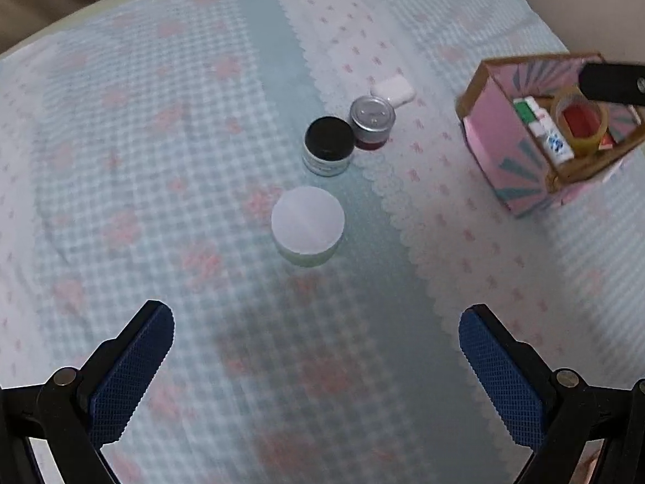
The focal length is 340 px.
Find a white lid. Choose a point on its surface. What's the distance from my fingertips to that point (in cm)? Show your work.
Where the fingertips would meet: pixel (317, 298), depth ≈ 13.1 cm
White lid: pixel (306, 216), depth ≈ 32.1 cm
Ahead = object depth - fingertip depth = 32.1 - 13.1 = 19.0 cm
Right of the fingertips ≈ -1.0 cm
Down from the fingertips ≈ -2.9 cm
Distance = √(ahead² + right² + down²) = √(19.0² + (-1.0)² + (-2.9)²) = 19.2 cm
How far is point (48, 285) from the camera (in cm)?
29.9
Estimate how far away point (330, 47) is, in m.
0.47
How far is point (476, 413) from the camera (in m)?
0.28
